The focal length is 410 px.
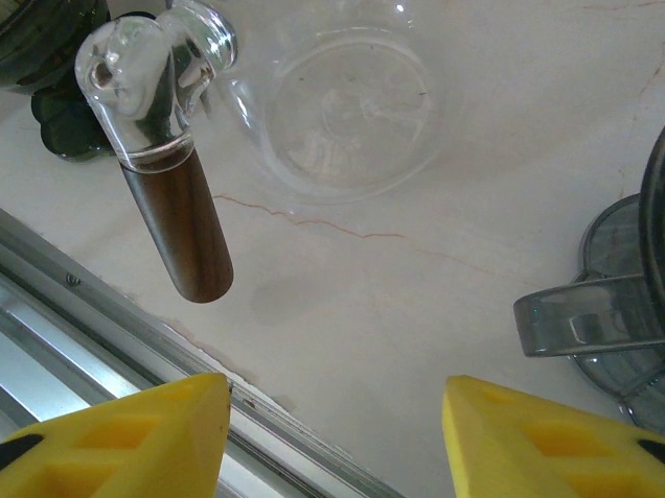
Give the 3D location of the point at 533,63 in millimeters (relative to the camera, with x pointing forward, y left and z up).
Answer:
(181, -89, 82)

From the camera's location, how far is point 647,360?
12.2cm

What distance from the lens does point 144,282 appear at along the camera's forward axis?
198mm

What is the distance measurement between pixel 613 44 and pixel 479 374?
0.15 metres

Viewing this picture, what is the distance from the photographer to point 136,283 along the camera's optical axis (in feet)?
0.65

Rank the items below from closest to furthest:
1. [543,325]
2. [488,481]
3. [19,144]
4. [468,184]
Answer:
[488,481] < [543,325] < [468,184] < [19,144]

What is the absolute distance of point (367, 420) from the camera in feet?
0.51

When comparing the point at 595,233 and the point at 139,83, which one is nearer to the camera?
the point at 139,83

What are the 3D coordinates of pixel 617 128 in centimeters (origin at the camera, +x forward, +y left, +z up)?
(16.3, -11.4, 4.8)

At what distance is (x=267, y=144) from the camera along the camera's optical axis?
0.670ft

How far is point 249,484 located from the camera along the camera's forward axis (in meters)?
0.16

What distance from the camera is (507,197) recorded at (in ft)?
0.55

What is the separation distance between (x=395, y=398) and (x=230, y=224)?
4.23 inches

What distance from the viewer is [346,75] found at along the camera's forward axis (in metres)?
0.20

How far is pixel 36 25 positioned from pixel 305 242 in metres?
0.13

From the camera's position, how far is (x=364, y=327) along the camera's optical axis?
16.6 centimetres

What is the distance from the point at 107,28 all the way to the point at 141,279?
135 mm

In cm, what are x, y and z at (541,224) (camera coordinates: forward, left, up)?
(16.0, -8.1, 0.9)

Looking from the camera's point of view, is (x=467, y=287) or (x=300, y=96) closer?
(x=467, y=287)

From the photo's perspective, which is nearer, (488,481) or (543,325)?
(488,481)

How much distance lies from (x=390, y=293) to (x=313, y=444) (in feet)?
0.21

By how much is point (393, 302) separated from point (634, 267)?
82mm

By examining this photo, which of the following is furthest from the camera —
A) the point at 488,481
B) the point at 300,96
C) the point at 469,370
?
the point at 300,96
